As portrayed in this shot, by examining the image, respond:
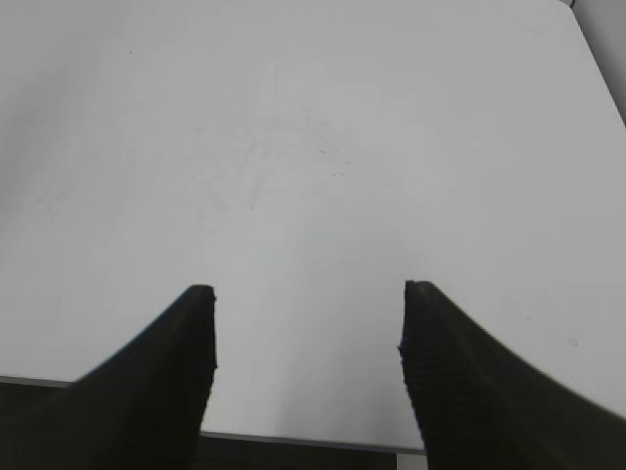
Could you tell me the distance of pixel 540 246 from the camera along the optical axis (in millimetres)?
422

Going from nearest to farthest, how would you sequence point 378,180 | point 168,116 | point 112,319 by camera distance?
point 112,319
point 378,180
point 168,116

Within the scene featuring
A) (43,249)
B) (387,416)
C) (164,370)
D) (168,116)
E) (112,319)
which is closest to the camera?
(164,370)

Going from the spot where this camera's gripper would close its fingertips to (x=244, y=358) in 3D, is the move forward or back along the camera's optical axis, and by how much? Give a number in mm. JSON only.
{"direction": "forward", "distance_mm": 232}

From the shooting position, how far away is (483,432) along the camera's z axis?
0.073 meters

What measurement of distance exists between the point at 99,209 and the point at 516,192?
0.385 m

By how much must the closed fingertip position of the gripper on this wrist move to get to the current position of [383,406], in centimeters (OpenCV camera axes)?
(4.9, 10.7, 21.6)

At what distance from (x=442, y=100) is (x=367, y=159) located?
0.127m

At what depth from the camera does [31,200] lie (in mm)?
432

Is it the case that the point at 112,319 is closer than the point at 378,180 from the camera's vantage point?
Yes

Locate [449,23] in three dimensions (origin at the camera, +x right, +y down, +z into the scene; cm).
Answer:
(17.3, -25.0, 62.3)

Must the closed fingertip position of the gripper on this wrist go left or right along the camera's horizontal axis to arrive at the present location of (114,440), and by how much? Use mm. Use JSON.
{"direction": "left", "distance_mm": 25}

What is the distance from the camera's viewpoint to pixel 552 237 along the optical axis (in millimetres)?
427

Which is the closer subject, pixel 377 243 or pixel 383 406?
pixel 383 406

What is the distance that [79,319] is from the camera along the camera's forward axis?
1.203 feet

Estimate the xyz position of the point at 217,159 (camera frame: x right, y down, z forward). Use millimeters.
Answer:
(-96, -57, 469)

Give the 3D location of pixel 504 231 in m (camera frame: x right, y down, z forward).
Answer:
(0.168, 0.013, 0.430)

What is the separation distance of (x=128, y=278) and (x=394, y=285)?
21.6cm

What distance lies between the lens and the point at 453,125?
509 millimetres

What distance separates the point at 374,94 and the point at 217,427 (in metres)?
0.372

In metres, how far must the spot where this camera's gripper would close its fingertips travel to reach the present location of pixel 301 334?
0.253

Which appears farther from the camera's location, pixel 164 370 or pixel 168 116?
pixel 168 116

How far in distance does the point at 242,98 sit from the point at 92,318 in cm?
27.4

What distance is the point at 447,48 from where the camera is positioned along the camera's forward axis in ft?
1.938

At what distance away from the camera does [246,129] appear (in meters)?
0.495

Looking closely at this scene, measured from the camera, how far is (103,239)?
0.411 meters

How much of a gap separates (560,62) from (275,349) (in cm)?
48.6
